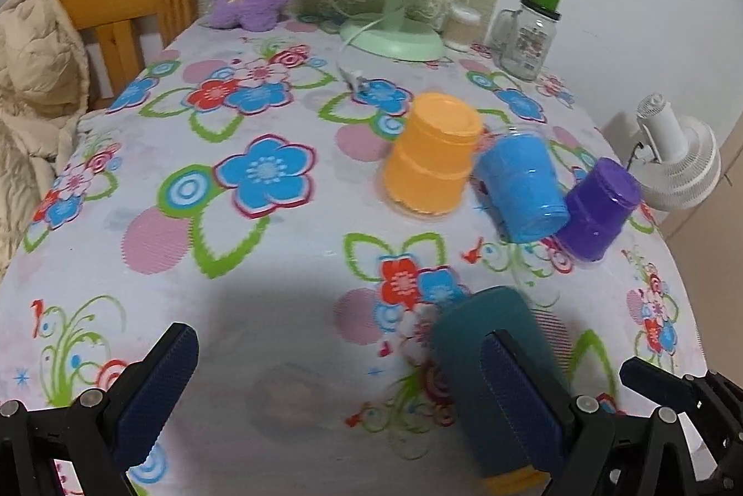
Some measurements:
Pulling the blue cup at [518, 173] to centre it in the picture: is the trailing edge its right or left side?
A) right
B) left
-> A) right
Which piece, right or left, would the purple cup at [601, 203] land in if the picture were sliced top to bottom at a point between the purple cup at [601, 203] and the orange cup at [429, 166]?
A) right
B) left
-> A) right
Suppose a toss meant for the orange cup at [429, 166] hit the purple cup at [601, 203] instead. Did it go wide to the right or left of the target, as seen by the camera?
A) right
B) left
-> A) right
